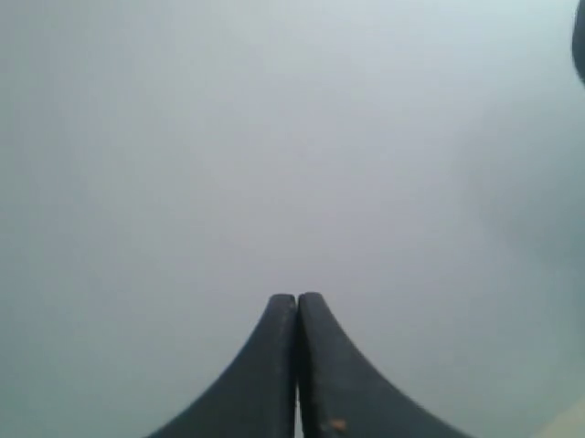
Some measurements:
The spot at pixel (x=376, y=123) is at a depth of 34cm.
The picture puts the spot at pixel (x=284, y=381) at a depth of 8cm.
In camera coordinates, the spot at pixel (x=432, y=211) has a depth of 34cm.
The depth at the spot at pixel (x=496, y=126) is 34cm.
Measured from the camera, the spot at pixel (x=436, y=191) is 34cm away.
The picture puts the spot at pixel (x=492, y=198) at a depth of 34cm.
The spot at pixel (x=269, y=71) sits 34cm from the camera.
